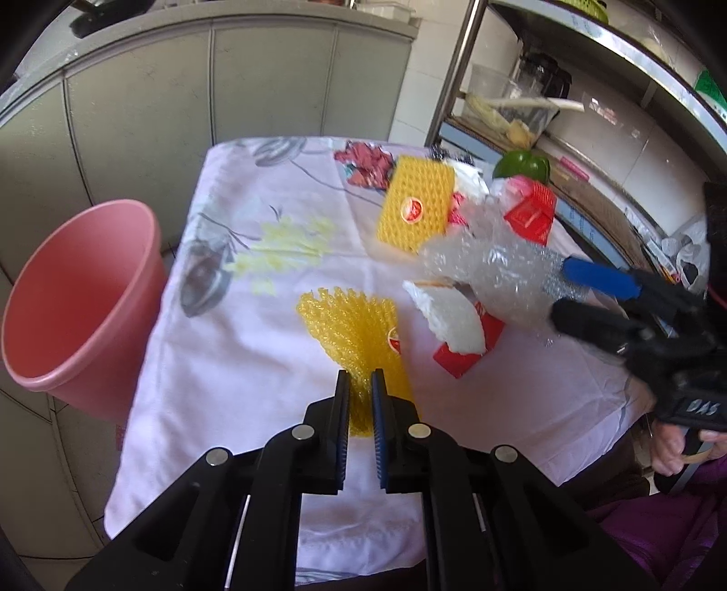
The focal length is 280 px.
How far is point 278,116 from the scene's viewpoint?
2.304 feet

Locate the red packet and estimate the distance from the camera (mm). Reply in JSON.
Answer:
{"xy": [456, 363], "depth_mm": 170}

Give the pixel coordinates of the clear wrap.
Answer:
(491,268)

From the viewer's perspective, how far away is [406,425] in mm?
84

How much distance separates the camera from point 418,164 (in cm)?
19.9

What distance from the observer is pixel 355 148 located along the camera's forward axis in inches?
10.59

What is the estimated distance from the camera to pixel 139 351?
0.175 m

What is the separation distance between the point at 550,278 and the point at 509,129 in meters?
0.613

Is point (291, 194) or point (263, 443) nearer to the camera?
point (263, 443)

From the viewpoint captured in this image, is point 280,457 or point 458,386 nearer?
point 280,457

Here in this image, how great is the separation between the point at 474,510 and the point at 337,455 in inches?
1.66

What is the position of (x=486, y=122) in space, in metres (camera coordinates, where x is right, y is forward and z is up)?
(0.303, 0.518, 0.450)

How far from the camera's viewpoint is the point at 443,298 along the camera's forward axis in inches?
5.79

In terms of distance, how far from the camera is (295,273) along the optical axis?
0.676 feet

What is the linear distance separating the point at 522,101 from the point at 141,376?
802 mm

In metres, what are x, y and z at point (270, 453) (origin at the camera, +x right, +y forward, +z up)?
(-0.025, 0.067, -0.040)

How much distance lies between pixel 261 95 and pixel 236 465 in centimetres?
89.6

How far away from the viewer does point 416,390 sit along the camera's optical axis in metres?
0.166

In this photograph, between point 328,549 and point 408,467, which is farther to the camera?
point 328,549
